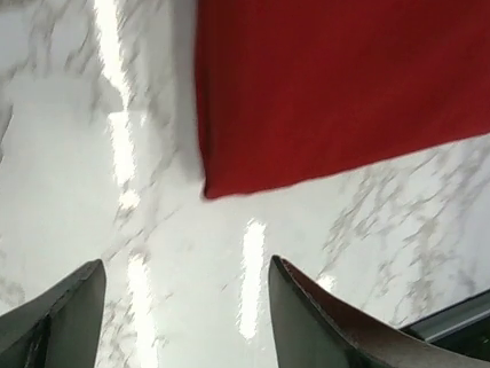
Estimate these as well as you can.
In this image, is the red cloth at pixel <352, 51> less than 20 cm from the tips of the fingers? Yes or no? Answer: Yes
